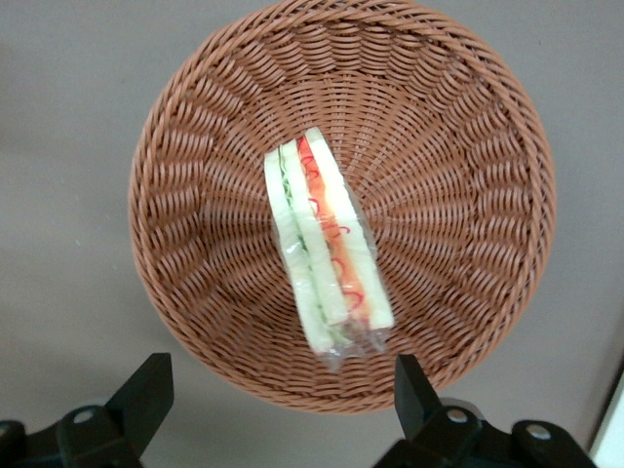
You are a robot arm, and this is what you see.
- Point 409,51 is how far from the camera?
A: 25 cm
B: 7 cm
C: 13 cm
- A
- How far does point 430,205 lie from the point of view of this shot?
A: 62 cm
B: 29 cm
C: 14 cm
D: 130 cm
- B
- How far is point 241,254 from me, looking through this camera?
A: 61 cm
B: 31 cm
- B
- Determine the distance from point 607,196 to point 103,37.
A: 42 cm
B: 85 cm
C: 20 cm
- A
- Estimate the distance between the camera and point 607,196.
A: 31 cm
B: 21 cm
- A
- How far is point 562,222 to point 409,51?
A: 19 cm
B: 42 cm
- A
- what depth is point 103,37 at
A: 29 cm
B: 15 cm
- A
